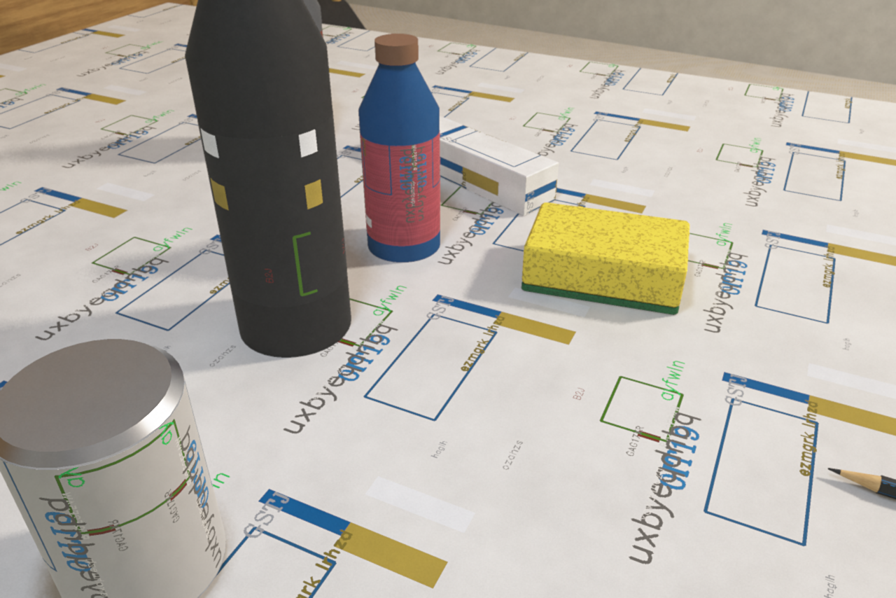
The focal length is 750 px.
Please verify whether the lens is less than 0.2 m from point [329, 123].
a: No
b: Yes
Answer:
a
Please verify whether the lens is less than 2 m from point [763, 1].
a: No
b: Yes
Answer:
a
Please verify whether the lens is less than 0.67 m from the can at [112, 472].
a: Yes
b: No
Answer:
a
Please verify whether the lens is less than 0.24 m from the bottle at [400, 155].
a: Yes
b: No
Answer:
b
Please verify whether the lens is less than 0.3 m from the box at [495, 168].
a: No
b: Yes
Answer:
a
